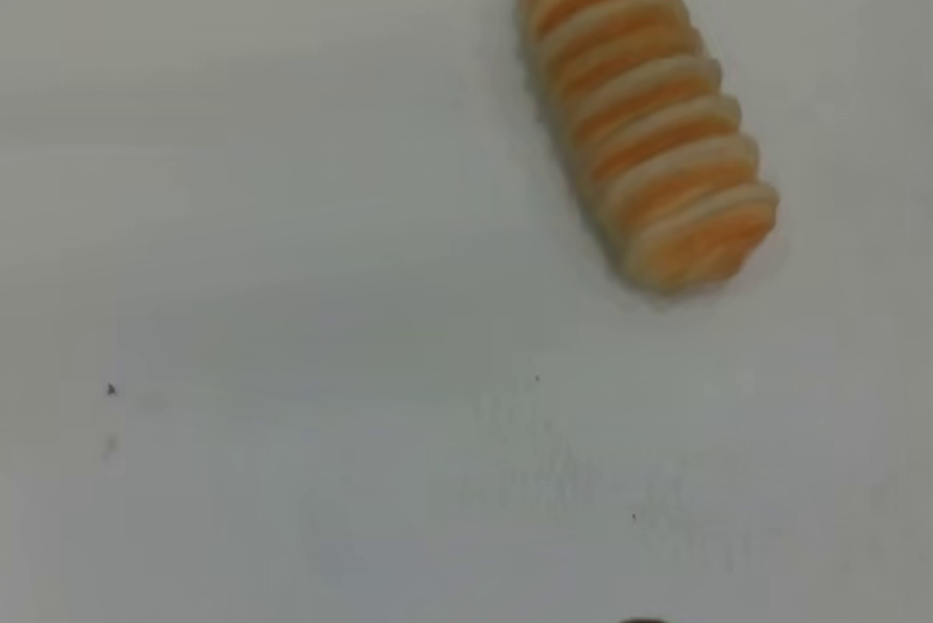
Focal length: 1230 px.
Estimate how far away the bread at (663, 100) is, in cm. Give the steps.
True span ≈ 6.2 cm
Edge pixels: (563, 146), (719, 76)
Apparent span = √((719 - 563)² + (146 - 76)²) = 171 px
Distance = focal length × true span / apparent span = 1230 × 6.2 / 171 = 44.6 cm
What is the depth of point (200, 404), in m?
0.449
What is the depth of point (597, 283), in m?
0.471
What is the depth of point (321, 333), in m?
0.460
